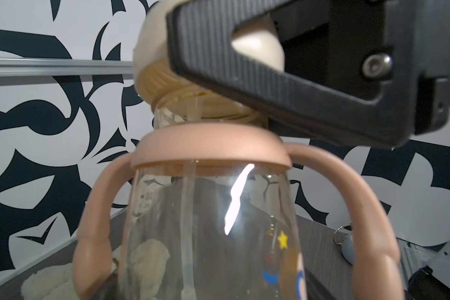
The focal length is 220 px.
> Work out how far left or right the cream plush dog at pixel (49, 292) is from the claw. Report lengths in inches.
9.3in left.
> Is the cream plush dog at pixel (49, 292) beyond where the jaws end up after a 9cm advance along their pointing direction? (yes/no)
Yes.
